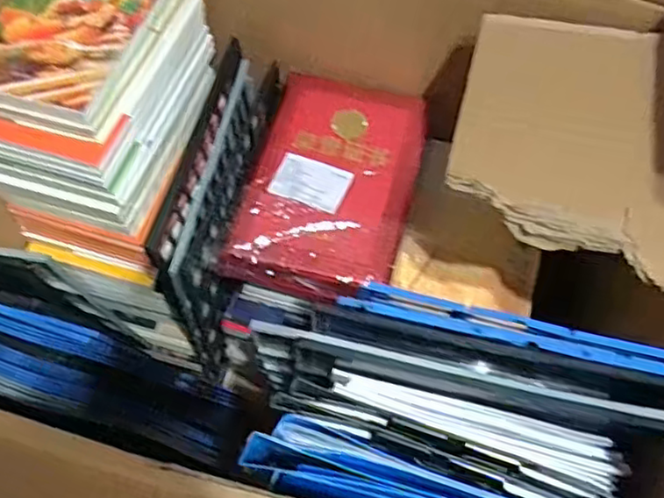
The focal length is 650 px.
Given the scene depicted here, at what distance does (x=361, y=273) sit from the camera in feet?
1.92

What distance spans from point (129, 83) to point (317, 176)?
0.19 m

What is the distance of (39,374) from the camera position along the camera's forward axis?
0.63 meters

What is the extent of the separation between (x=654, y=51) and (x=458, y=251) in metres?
0.25

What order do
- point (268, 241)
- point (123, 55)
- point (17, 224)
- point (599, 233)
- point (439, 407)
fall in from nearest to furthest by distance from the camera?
1. point (599, 233)
2. point (439, 407)
3. point (123, 55)
4. point (268, 241)
5. point (17, 224)

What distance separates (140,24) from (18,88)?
0.11m

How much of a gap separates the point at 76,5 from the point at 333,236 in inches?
11.81

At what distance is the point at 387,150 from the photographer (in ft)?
2.10

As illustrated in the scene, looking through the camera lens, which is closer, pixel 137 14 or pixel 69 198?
pixel 137 14

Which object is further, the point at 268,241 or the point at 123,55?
the point at 268,241

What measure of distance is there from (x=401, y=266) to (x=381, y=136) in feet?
0.43

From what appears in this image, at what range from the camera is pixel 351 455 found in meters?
0.44

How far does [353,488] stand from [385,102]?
15.67 inches

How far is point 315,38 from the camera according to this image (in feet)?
2.46

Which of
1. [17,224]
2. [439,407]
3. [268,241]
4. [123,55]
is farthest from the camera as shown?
[17,224]

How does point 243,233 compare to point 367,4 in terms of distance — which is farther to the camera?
point 367,4

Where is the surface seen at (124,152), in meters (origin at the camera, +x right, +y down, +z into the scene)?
(-0.179, -0.083, 0.562)

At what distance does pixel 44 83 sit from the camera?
52.2 cm

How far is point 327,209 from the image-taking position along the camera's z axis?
607 mm

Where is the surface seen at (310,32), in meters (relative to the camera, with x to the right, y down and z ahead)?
(-0.024, -0.248, 0.745)

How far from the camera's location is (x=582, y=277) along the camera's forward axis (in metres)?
0.70

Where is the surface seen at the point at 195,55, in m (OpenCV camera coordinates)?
(-0.135, -0.191, 0.645)

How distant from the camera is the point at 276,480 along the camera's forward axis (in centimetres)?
41.8
